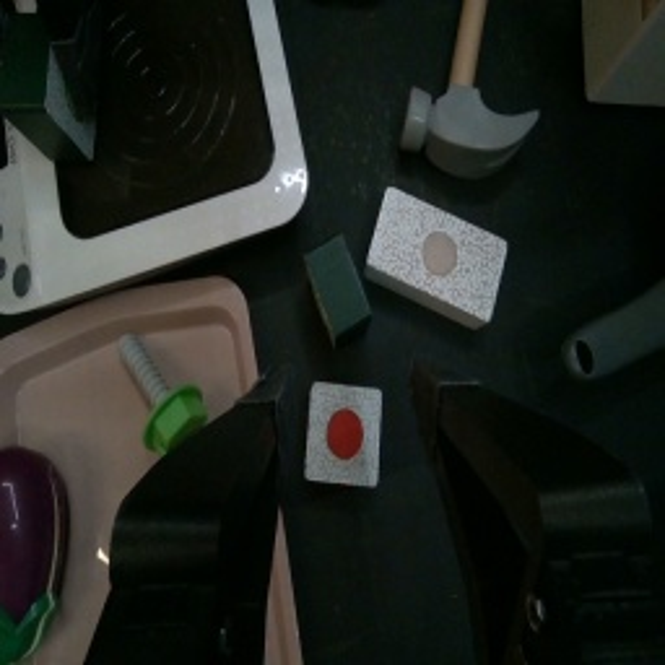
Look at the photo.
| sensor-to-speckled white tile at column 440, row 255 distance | 20.4 centimetres |
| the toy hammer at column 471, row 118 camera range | 21.1 centimetres |
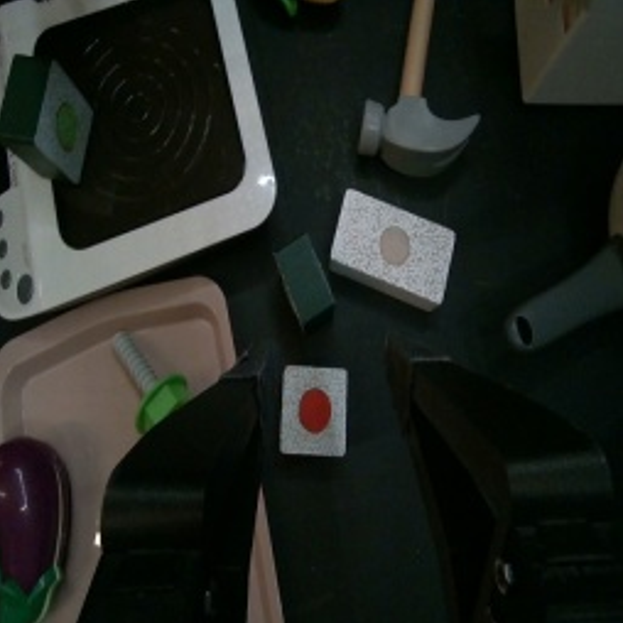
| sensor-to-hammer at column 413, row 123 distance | 22.4 centimetres |
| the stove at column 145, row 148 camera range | 21.4 centimetres |
